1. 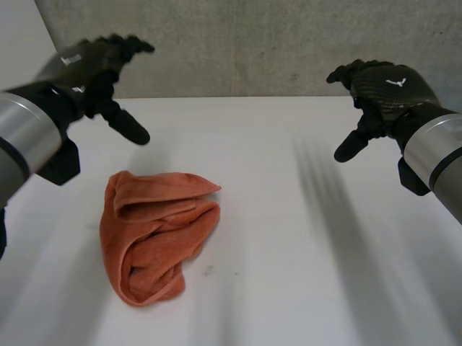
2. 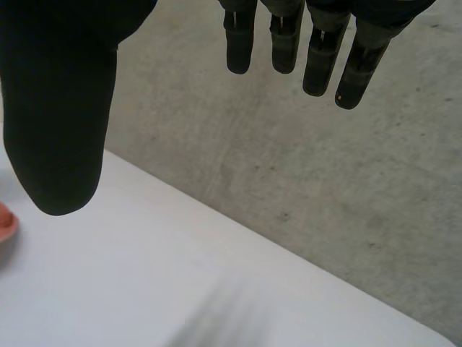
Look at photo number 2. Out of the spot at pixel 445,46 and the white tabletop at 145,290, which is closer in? The white tabletop at 145,290.
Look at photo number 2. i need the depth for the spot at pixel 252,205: 0.728 m.
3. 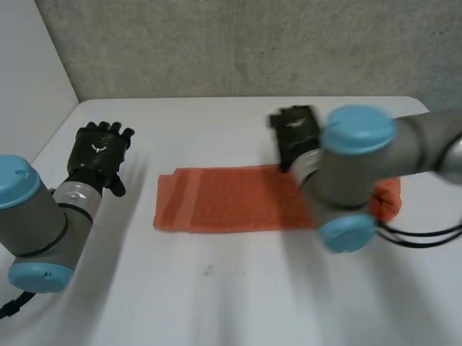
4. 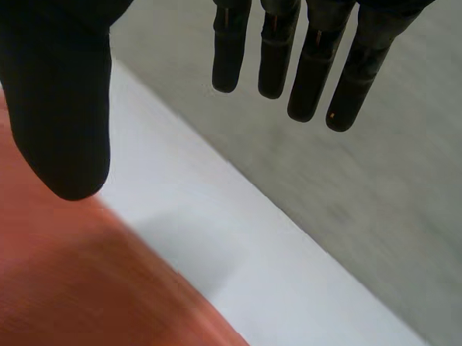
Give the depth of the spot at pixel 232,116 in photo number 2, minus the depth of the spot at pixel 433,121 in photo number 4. 0.220 m.
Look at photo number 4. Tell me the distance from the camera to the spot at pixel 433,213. 0.512 m.
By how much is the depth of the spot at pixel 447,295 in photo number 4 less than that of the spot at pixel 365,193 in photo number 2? 0.119 m.
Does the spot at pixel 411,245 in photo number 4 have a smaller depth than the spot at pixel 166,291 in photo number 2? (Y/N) N.
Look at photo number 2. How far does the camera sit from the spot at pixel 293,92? 0.663 m.
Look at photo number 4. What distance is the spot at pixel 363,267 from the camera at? 0.561 m.
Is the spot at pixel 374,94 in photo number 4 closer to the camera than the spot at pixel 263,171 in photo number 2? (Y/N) Y.
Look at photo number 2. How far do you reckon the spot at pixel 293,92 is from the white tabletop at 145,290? 0.514 m.
